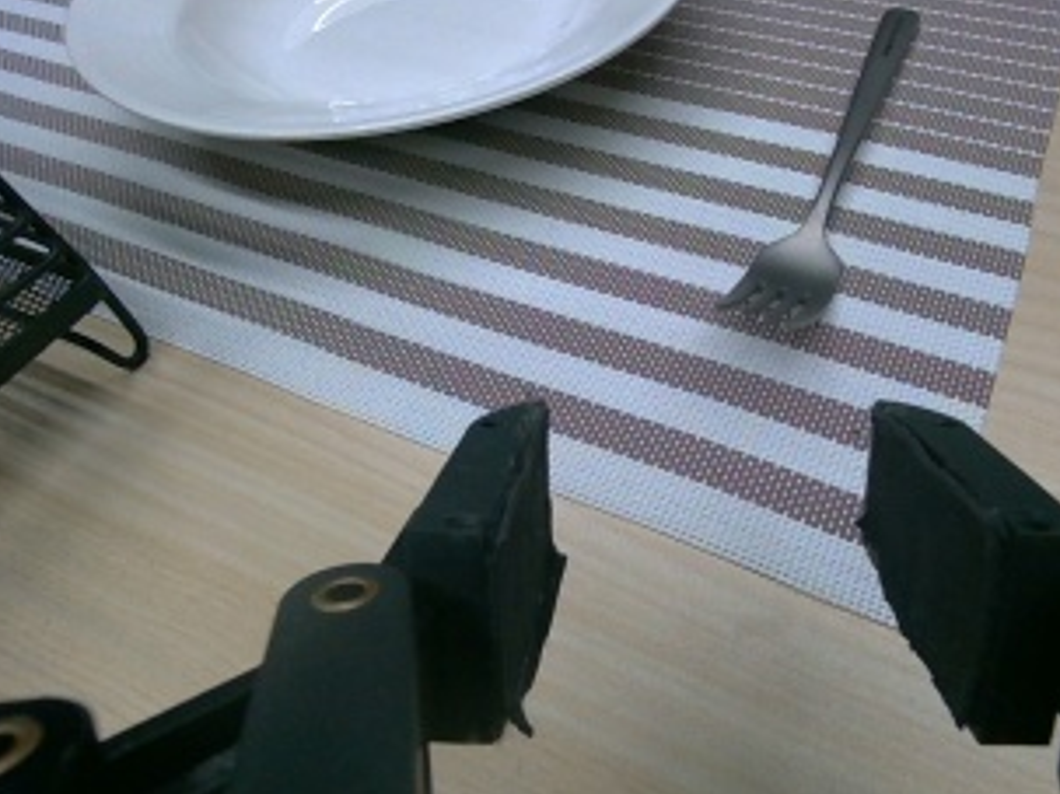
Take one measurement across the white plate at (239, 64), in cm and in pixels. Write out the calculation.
Actual size ≈ 15.5 cm
Edges: (78, 64), (596, 64)
Size in the image = 596 − 78 = 518 px
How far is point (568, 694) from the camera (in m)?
0.144
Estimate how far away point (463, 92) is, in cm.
21.2
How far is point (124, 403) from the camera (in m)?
0.192
